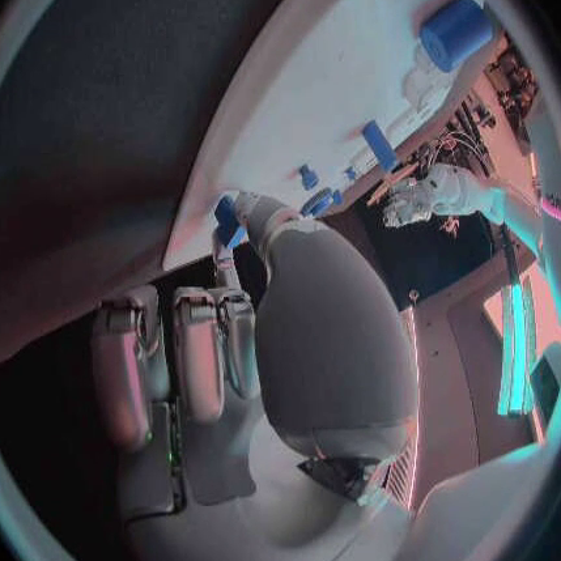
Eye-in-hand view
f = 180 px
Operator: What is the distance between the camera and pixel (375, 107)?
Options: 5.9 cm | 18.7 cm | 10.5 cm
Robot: 10.5 cm
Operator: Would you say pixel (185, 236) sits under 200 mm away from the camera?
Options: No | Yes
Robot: Yes
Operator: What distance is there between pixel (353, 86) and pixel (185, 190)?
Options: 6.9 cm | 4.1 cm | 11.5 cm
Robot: 11.5 cm
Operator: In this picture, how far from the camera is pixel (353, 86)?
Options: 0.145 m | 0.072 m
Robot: 0.072 m
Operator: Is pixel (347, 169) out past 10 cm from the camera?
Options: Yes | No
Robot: Yes
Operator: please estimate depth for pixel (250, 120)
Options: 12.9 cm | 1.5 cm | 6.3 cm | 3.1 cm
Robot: 6.3 cm
